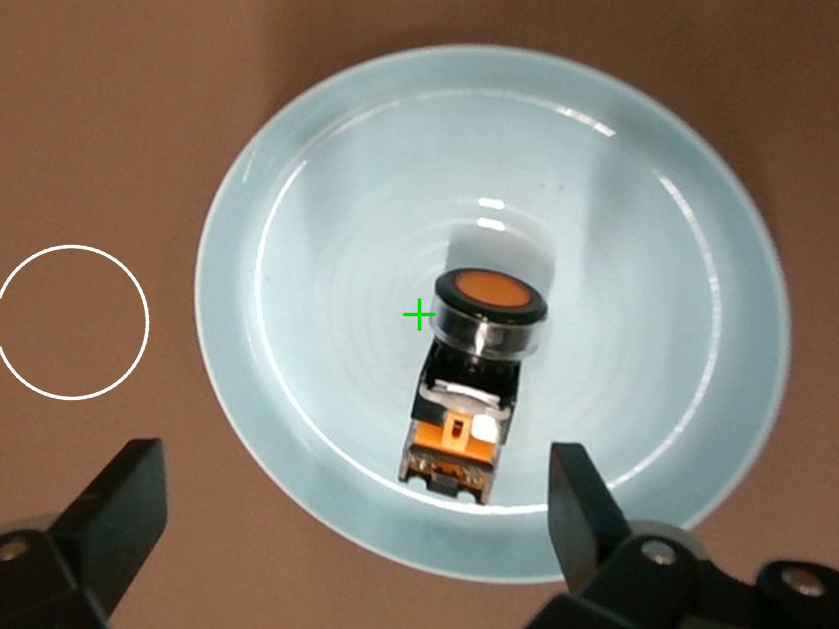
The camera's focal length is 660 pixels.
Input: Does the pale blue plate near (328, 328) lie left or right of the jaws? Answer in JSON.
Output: {"result": "left"}
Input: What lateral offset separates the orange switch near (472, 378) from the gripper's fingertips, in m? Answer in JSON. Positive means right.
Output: {"right_m": 0.032}
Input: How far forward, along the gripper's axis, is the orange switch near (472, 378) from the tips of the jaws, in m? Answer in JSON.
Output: {"result_m": 0.027}
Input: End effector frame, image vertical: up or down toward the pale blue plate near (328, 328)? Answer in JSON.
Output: {"result": "up"}
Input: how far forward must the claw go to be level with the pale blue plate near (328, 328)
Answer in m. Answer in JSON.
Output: {"result_m": 0.066}
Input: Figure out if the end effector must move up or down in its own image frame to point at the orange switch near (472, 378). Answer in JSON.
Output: {"result": "up"}
